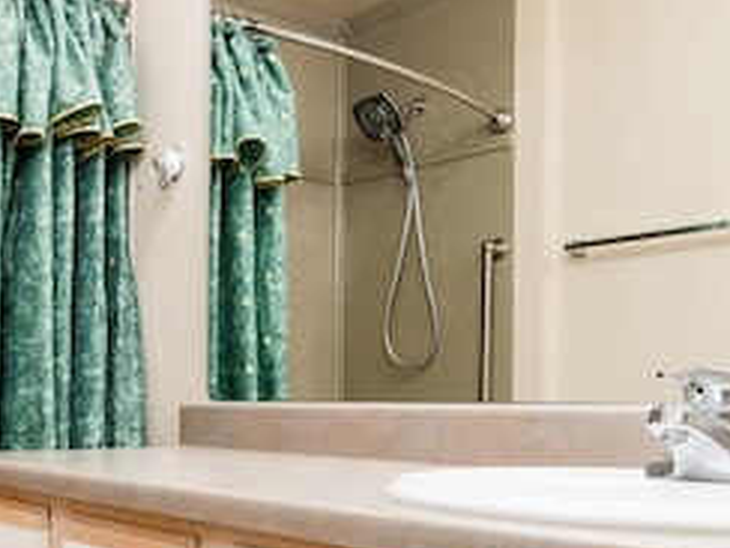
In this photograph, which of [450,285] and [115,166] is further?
[115,166]

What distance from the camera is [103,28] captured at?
202 centimetres

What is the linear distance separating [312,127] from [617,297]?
677mm

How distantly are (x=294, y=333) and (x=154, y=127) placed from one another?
0.59 metres

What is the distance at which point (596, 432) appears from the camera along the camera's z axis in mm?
1393

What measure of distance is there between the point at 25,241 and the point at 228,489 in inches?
40.2

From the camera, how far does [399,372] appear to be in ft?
5.56

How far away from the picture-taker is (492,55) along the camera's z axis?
1600mm

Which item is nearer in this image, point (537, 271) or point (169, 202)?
point (537, 271)

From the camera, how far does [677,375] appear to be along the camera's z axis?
4.01 feet

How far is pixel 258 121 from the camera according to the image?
6.34 ft

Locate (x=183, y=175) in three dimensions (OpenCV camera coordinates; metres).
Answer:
(-0.39, -0.21, 2.02)

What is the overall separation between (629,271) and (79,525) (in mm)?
841

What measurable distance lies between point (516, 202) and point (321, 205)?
1.39ft

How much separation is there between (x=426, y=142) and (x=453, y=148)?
0.06 metres

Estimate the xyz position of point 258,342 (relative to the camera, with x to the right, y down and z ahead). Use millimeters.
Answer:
(-220, 139, 1954)

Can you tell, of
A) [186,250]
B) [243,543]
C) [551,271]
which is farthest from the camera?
[186,250]

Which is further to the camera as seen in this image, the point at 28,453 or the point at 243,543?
the point at 28,453

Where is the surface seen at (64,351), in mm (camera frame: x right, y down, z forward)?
(-624, 165, 1922)

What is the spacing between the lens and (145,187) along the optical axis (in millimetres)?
2109

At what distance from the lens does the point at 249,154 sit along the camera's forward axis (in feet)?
6.44

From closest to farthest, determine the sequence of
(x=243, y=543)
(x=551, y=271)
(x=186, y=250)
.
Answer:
(x=243, y=543) → (x=551, y=271) → (x=186, y=250)

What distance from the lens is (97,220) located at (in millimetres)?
2001
